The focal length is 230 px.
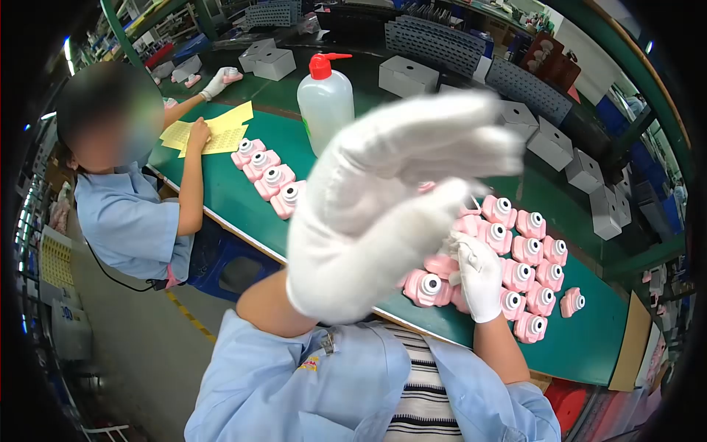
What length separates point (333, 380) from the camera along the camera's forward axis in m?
0.189

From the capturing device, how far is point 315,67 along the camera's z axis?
273 millimetres

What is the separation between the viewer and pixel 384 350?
23.8cm

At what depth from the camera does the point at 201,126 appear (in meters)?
0.469

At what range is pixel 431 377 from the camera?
205mm

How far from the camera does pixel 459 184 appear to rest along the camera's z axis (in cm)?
6.2

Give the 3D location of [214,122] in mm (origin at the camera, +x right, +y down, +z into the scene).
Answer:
(-432, -327, 520)

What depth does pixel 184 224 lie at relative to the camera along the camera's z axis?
1.243 ft

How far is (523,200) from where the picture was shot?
44.3 centimetres

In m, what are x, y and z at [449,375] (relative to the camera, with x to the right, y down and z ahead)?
(0.102, 0.159, 0.198)

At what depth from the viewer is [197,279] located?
660 millimetres
